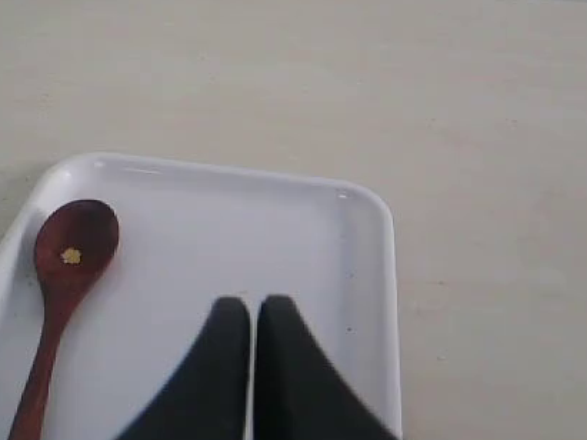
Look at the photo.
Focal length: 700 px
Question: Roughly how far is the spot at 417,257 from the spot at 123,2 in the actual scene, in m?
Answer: 0.371 metres

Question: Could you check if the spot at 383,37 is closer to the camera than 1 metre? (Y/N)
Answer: Y

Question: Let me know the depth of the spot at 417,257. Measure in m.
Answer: 0.397 metres

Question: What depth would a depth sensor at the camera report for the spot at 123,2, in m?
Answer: 0.606 metres

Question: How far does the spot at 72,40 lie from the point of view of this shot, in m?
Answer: 0.547 metres

